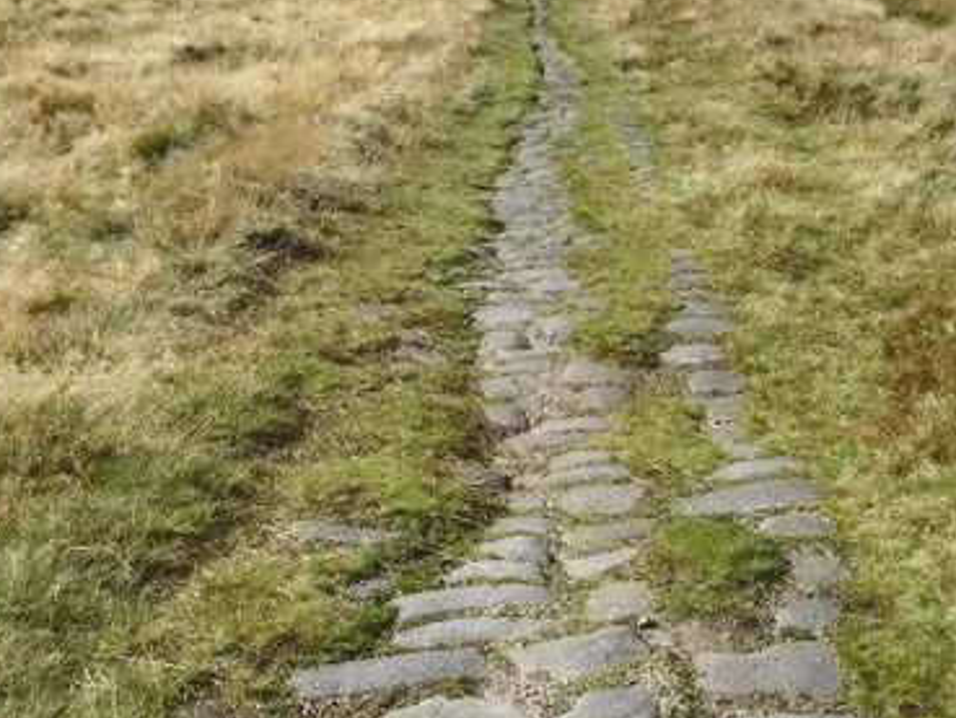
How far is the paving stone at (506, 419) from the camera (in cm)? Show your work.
Edges: (485, 417), (526, 417)
True size ≈ 24.4 cm
Size in the image = 526 - 485 = 41 px
Focal length ≈ 1210 px
Distance from the camera = focal length × true size / size in the image = 1210 × 24.4 / 41 = 720.1 cm
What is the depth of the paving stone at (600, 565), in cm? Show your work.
Edges: (562, 571), (639, 553)
True size ≈ 35.2 cm
Size in the image = √((639 - 562)² + (571 - 553)²) = 79 px
Distance from the camera = focal length × true size / size in the image = 1210 × 35.2 / 79 = 539.1 cm
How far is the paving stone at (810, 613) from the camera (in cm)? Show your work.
Edges: (775, 612), (836, 619)
True size ≈ 25.0 cm
Size in the image = √((836 - 775)² + (619 - 612)²) = 61 px
Distance from the camera = focal length × true size / size in the image = 1210 × 25.0 / 61 = 495.9 cm
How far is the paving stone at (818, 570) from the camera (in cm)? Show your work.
Edges: (790, 570), (846, 570)
True size ≈ 24.2 cm
Size in the image = 846 - 790 = 56 px
Distance from the camera = focal length × true size / size in the image = 1210 × 24.2 / 56 = 522.9 cm
